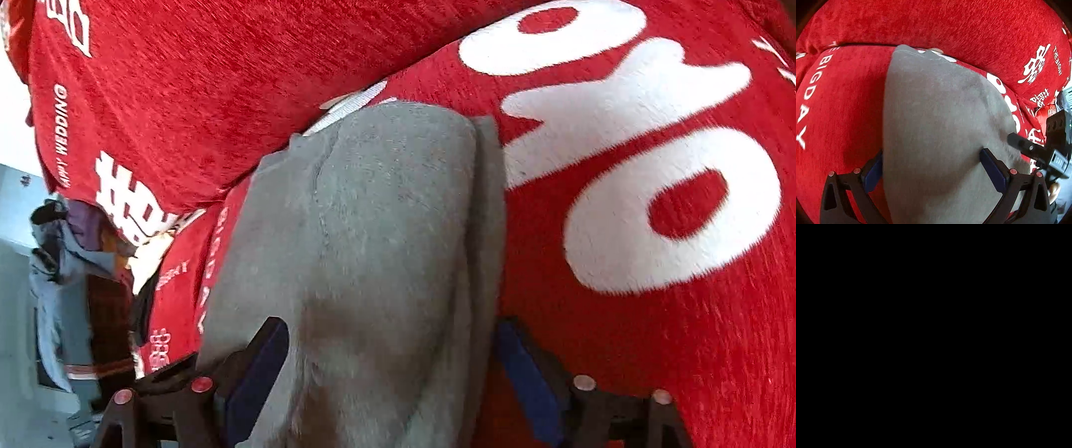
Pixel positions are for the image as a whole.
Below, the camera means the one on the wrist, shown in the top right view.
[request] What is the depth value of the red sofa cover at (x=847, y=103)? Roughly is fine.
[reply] about 11 cm
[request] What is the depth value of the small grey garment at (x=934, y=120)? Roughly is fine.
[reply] about 11 cm
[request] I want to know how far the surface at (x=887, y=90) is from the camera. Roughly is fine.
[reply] about 11 cm
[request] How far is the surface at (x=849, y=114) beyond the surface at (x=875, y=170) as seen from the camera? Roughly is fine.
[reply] about 3 cm
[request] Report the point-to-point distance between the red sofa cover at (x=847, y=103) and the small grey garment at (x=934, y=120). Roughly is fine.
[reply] about 12 cm
